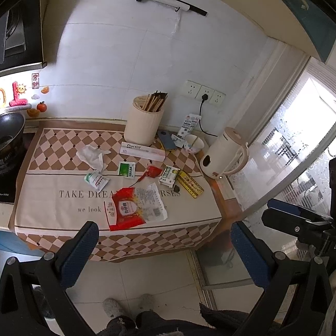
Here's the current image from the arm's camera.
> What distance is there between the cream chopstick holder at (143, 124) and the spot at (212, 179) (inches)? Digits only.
16.7
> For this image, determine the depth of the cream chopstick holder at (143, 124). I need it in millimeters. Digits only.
642
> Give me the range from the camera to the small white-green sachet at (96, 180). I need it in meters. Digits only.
0.520
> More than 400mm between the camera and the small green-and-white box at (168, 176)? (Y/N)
Y.
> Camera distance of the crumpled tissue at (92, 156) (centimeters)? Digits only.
59.3
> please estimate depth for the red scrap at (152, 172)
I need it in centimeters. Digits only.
63.6
